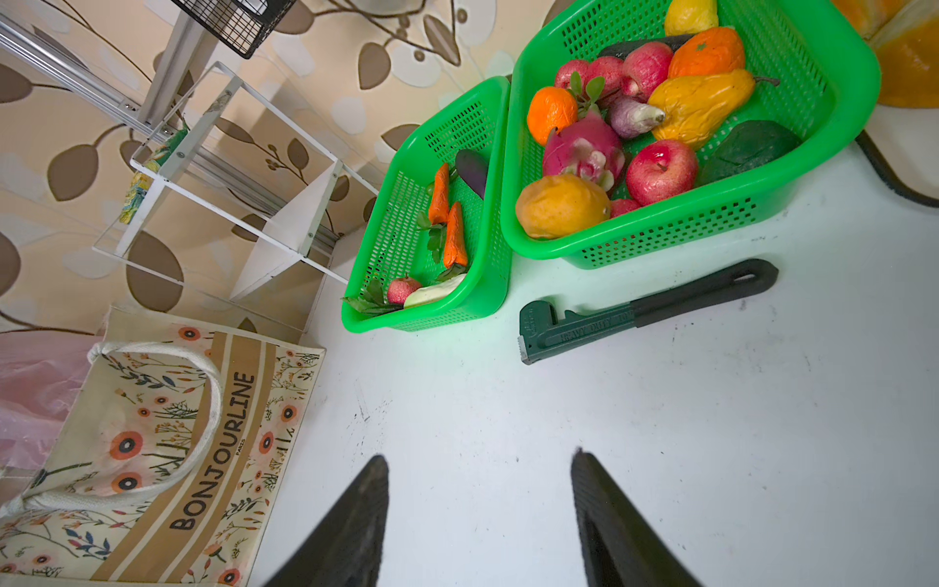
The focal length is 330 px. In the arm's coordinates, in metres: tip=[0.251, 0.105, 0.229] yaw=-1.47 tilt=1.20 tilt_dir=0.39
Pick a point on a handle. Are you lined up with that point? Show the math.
Handle: at (748, 278)
Going straight down, the gripper lands at: (659, 516)
Offset right in the picture: about 0.115 m
Offset up in the picture: about 0.143 m
Picture right, in the arm's axes = (cos(yaw), sin(yaw)) = (cos(-1.47), sin(-1.47)) = (0.101, -0.995)
Picture up, in the arm's axes = (-sin(yaw), cos(yaw)) = (0.995, 0.101)
Move = offset right * picture right + offset up * picture up = 0.115 * (0.101, -0.995) + 0.143 * (0.995, 0.101) = (0.154, -0.100) m
Target = tip + move = (0.251, 0.105) + (0.154, -0.100) = (0.405, 0.005) m
Distance to move = sqrt(0.154^2 + (-0.100)^2) = 0.184 m
Lined up (within 0.02 m)? 0.184 >= 0.02, so no
